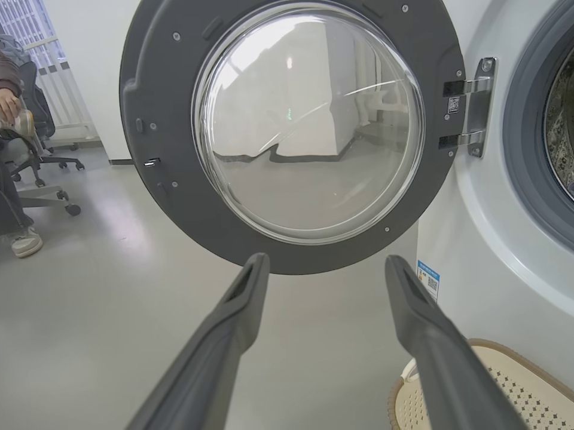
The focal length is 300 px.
In the real scene, the spot at pixel (x=27, y=323) and the spot at pixel (x=128, y=346) are separated by 34.5 cm, point to point.
Between the spot at pixel (x=366, y=347) and the spot at pixel (x=145, y=254), the one that comes first in depth is the spot at pixel (x=366, y=347).
In this image, the depth of the spot at pixel (x=390, y=215) is roughly 43.8 cm.
